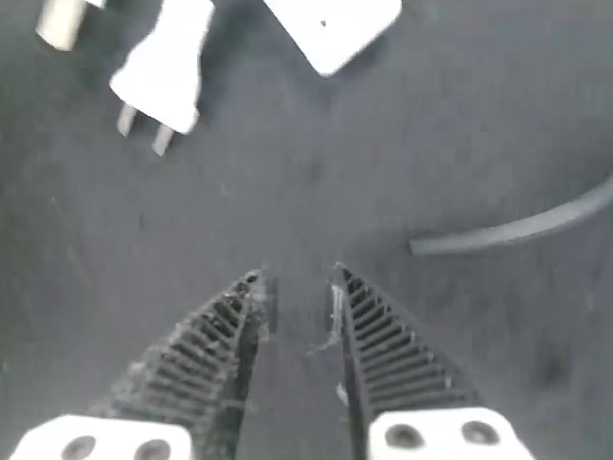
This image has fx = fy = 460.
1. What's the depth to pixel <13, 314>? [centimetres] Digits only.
17.7
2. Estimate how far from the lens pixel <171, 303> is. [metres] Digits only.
0.178
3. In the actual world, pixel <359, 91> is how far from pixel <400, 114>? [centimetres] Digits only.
1.6
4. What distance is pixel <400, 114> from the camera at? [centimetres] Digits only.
15.6
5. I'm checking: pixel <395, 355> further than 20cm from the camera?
nope
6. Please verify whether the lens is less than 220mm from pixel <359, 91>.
yep
